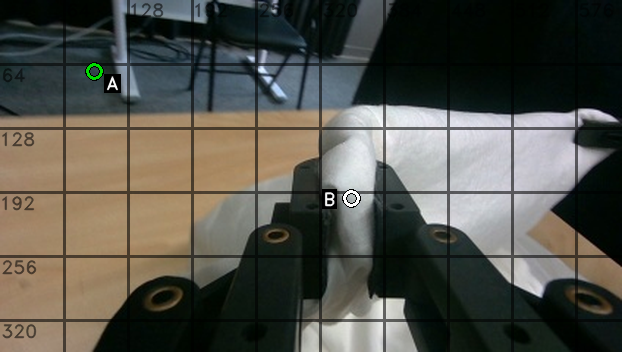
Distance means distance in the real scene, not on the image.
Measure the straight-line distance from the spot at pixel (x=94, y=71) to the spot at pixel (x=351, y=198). 186.5 centimeters.
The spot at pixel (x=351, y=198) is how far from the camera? 8.5 centimeters.
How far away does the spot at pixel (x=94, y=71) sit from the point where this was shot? 153.0 centimeters.
